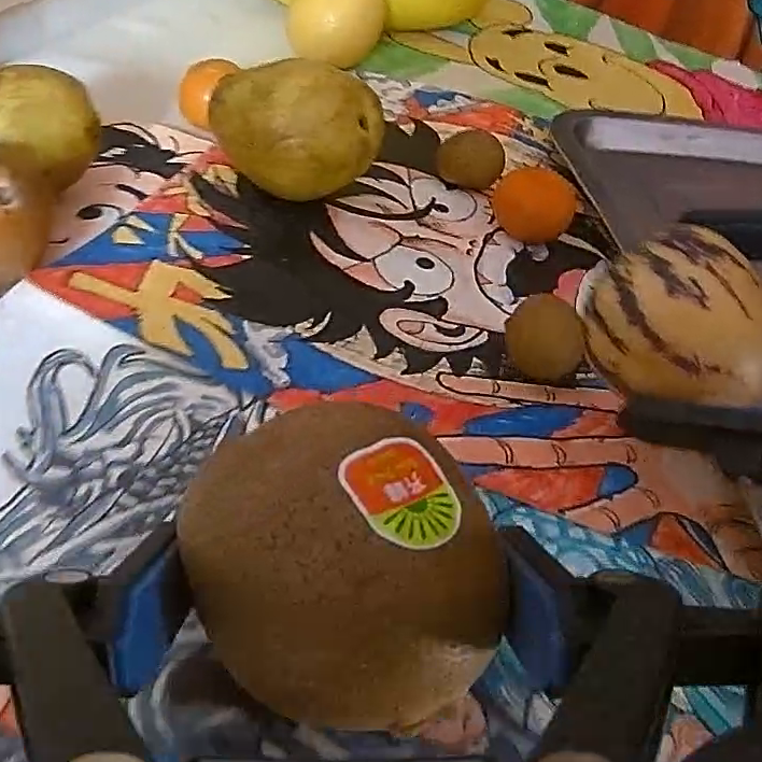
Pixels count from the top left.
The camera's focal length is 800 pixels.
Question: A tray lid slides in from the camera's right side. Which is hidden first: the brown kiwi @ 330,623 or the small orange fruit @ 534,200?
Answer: The small orange fruit.

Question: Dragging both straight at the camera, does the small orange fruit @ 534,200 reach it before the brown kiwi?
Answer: No.

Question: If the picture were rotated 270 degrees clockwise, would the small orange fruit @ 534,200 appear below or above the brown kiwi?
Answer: Above.

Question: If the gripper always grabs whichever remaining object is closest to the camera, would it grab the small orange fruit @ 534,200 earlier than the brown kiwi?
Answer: No.

